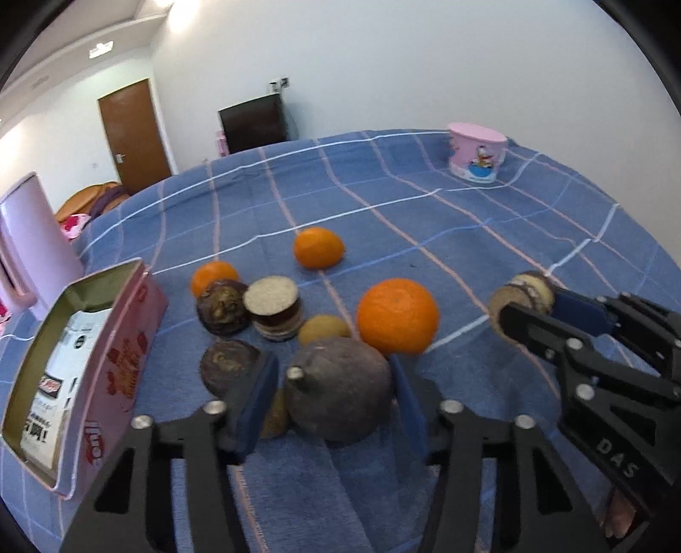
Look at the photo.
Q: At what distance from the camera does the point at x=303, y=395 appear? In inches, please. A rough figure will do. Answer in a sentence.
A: Looking through the camera, the point at x=303, y=395 is about 4 inches away.
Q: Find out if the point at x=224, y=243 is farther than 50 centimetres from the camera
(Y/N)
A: N
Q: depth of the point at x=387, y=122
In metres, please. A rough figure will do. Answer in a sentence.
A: The camera sees the point at x=387, y=122 at a depth of 1.06 metres.
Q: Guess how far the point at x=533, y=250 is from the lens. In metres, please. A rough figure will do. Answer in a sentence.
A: Along the camera's viewing axis, the point at x=533, y=250 is 0.19 metres out.
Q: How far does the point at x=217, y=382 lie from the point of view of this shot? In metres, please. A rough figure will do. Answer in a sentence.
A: Along the camera's viewing axis, the point at x=217, y=382 is 0.12 metres out.
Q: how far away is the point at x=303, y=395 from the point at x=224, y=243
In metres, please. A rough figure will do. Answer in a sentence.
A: A straight line from the point at x=224, y=243 to the point at x=303, y=395 would be 0.22 metres long.
